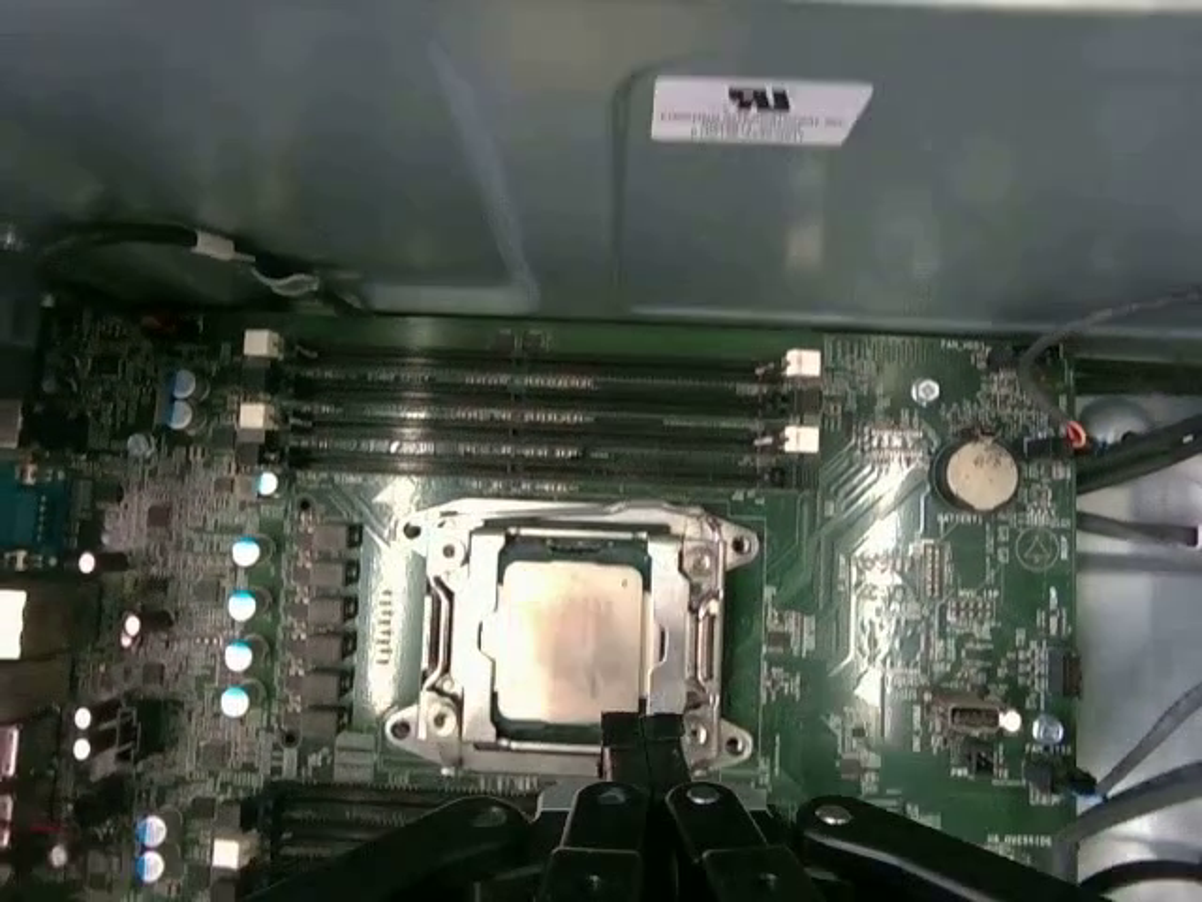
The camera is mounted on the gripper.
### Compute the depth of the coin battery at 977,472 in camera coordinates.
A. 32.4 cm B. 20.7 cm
B

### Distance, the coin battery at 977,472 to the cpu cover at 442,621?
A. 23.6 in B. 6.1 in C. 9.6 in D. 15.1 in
B

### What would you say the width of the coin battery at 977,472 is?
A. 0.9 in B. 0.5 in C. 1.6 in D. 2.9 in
A

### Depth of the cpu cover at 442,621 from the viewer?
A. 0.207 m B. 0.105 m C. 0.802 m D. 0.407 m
A

